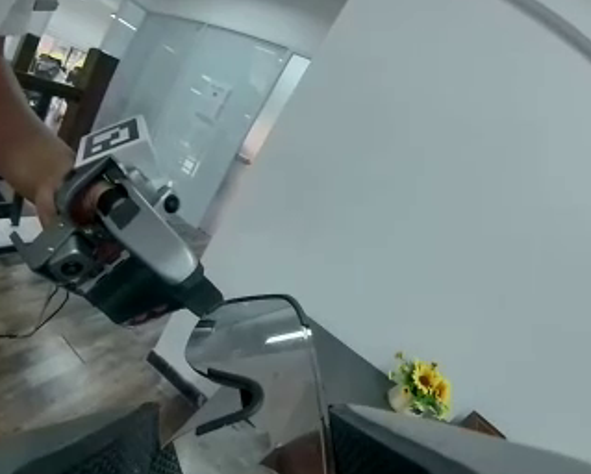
Input: Quick one: depth of the point at (251, 178), in inches? Roughly is fine.
Output: About 40 inches.
Input: Could you estimate how far the point at (284, 156) is from the camera, in inches? Roughly is fine.
Output: About 39 inches.
Input: What distance is the point at (91, 397) from the camera at, in inches? Roughly is fine.
Output: About 34 inches.
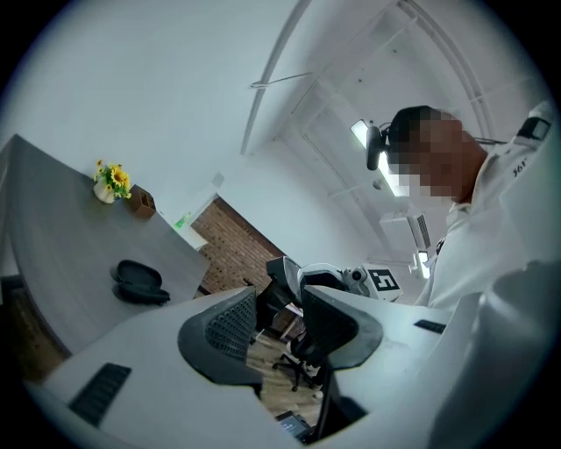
Input: Quick one: depth of the point at (281, 230), in inches? Roughly is fine.
Output: About 93 inches.
Input: Could you estimate how far the point at (402, 231) is from the camera, in inches? Roughly is fine.
Output: About 72 inches.
Input: What distance is the point at (210, 268) from the camera at, in inches? Roughly is fine.
Output: About 79 inches.
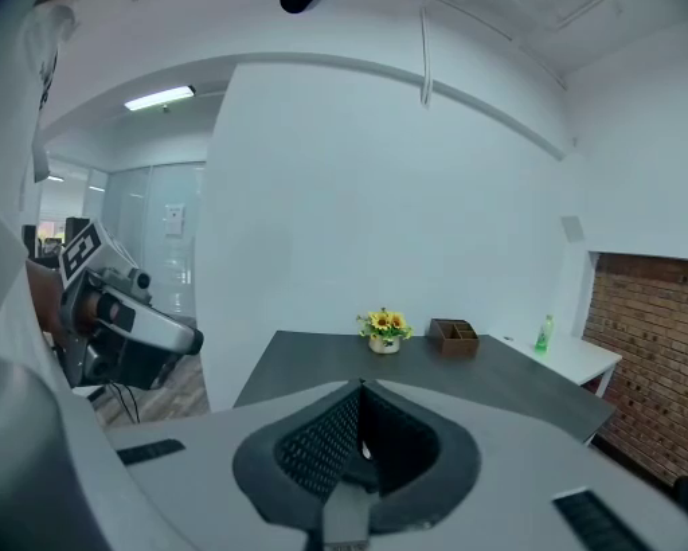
Input: Quick one: depth of the green bottle located at (544, 335), in inches? Roughly is fine.
Output: About 29 inches.
Input: Could you estimate how far the point at (286, 200) is from the camera, in inches? Roughly is fine.
Output: About 34 inches.
Input: What distance is the point at (184, 332) from the camera at, in inches? Roughly is fine.
Output: About 6 inches.
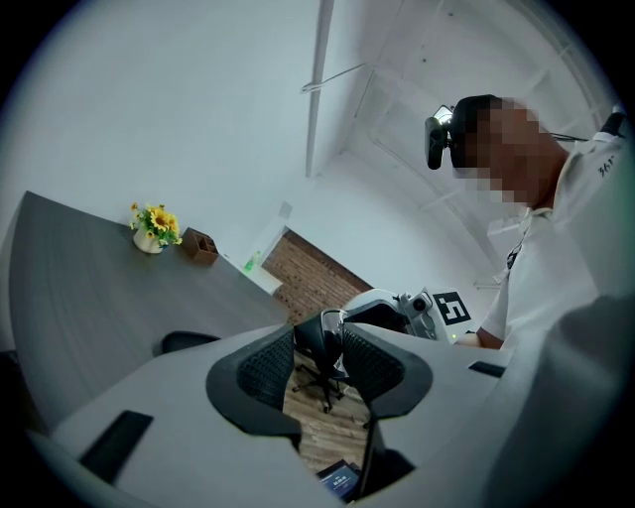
Input: Quick one: depth of the point at (347, 163), in inches? Roughly is fine.
Output: About 87 inches.
Input: Could you estimate how far the point at (202, 229) is from the camera, in inches? Roughly is fine.
Output: About 33 inches.
Input: What distance is the point at (362, 185) from the camera at, in inches? Roughly is fine.
Output: About 87 inches.
